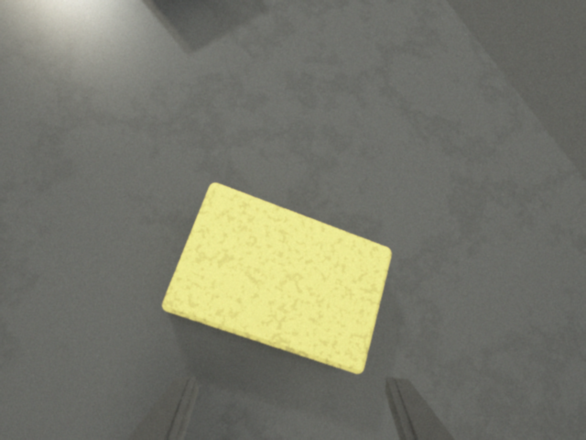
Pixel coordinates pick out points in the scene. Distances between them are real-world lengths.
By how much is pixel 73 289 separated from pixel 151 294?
0.037m

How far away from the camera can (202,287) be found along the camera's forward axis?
194 mm

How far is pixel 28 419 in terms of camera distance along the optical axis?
0.188 m

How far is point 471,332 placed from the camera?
24.7 cm

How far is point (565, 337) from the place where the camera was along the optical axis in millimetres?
261

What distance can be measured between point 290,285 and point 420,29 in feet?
0.699

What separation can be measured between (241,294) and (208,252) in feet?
0.085

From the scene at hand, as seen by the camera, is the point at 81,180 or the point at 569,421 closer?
the point at 81,180

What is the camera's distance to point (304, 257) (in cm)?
20.9

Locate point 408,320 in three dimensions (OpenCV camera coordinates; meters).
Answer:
(0.068, 0.059, 0.240)

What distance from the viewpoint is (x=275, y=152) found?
246 mm

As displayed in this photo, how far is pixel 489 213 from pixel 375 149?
0.087 metres

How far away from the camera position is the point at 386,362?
231mm

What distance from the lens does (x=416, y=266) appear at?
0.819 feet

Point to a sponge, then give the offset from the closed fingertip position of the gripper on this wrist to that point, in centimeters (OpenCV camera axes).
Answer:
[280,279], offset (-0.6, -2.0, 7.9)

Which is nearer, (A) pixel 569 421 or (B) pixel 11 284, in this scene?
(B) pixel 11 284

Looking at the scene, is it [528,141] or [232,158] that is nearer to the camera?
[232,158]

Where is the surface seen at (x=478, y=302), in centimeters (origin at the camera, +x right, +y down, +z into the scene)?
(11.5, 5.1, 25.3)
